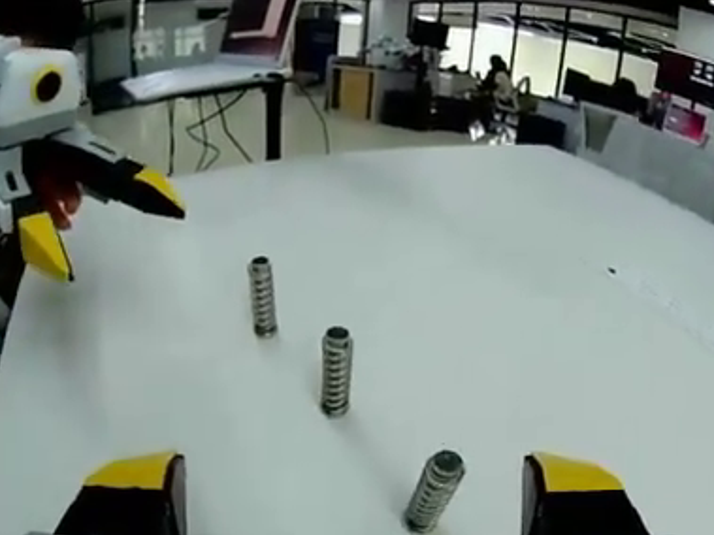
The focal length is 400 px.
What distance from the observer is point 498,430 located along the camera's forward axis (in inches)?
8.34

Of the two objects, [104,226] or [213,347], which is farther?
[104,226]

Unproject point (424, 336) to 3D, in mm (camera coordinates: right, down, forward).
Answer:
(50, 50, 287)

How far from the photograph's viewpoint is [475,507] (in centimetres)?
16.7

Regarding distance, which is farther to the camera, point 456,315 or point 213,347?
point 456,315

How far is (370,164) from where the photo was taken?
65.9 cm

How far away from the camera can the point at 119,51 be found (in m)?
4.389

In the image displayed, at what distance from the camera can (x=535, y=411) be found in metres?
0.224

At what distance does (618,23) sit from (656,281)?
5.561 meters

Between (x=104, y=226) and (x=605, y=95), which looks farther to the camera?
(x=605, y=95)

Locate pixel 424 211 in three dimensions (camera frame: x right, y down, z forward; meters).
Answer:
(0.086, -0.071, 0.501)

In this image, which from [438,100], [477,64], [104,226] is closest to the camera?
[104,226]

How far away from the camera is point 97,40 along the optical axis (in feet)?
13.834

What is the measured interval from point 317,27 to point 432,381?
583.2cm

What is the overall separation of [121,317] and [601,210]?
72.6 cm

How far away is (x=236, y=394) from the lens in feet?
0.739

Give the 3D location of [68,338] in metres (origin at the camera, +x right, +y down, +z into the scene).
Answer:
(-0.225, 0.052, 0.250)

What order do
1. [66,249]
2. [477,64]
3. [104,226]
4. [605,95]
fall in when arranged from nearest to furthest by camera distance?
[66,249], [104,226], [605,95], [477,64]

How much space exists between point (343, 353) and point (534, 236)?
1.189 feet

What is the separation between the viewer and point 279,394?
0.229m

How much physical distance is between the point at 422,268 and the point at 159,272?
0.818 ft

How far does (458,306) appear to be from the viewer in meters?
0.324

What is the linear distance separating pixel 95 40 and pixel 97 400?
6410mm
